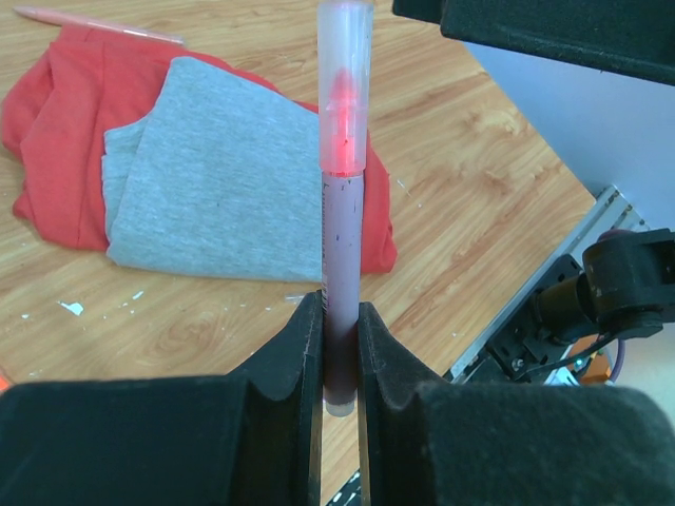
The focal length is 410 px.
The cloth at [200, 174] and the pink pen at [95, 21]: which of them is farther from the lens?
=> pink pen
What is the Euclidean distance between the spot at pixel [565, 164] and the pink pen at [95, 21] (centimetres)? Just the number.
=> 61.7
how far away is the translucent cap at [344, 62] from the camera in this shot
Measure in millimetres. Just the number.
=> 94
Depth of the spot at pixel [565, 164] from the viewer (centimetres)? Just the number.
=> 61.3
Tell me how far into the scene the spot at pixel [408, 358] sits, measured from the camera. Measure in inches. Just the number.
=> 3.6
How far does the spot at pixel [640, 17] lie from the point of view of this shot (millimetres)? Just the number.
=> 92
